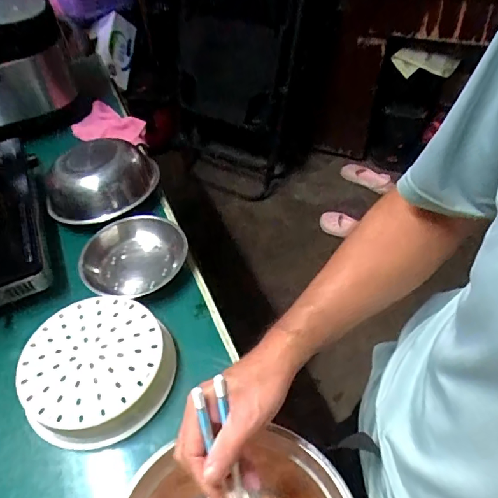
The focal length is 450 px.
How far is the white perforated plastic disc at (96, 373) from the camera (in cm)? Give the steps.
Edges: (16, 373), (176, 373)
True span ≈ 21.6 cm
Apparent span = 176 − 16 = 160 px
Depth = focal length × true span ÷ apparent span = 450 × 21.6 ÷ 160 = 60.8 cm
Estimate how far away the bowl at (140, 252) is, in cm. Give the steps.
Edges: (79, 256), (187, 256)
True span ≈ 17.6 cm
Apparent span = 187 − 79 = 108 px
Depth = focal length × true span ÷ apparent span = 450 × 17.6 ÷ 108 = 73.3 cm
